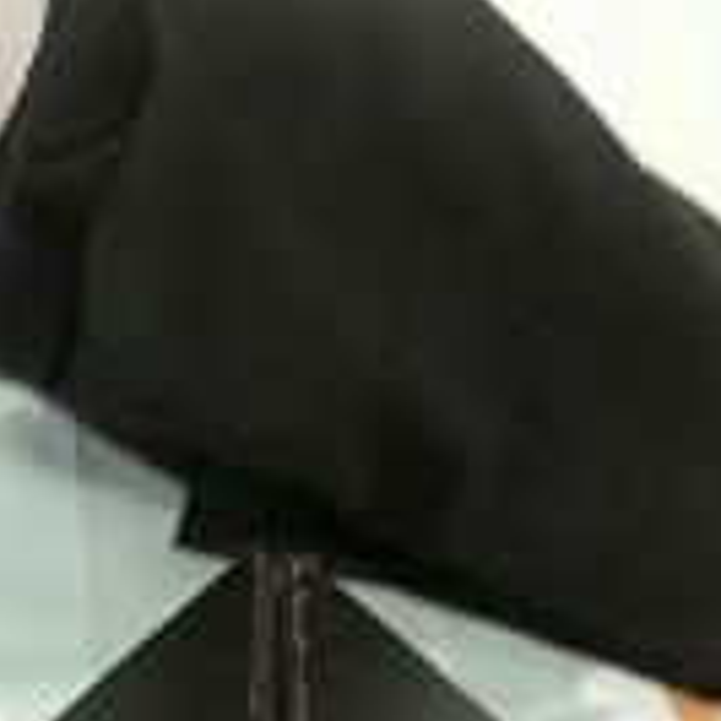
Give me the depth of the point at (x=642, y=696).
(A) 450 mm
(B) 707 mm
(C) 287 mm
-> (A)
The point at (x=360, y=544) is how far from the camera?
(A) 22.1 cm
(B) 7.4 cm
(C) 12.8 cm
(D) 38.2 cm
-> (D)
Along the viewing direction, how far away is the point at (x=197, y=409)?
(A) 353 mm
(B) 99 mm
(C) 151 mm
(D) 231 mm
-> (A)
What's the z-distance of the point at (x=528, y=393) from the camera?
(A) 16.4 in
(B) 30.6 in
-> (A)
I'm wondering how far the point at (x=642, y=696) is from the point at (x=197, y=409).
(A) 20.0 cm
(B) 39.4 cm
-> (A)
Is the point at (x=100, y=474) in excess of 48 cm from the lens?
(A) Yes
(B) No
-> (B)
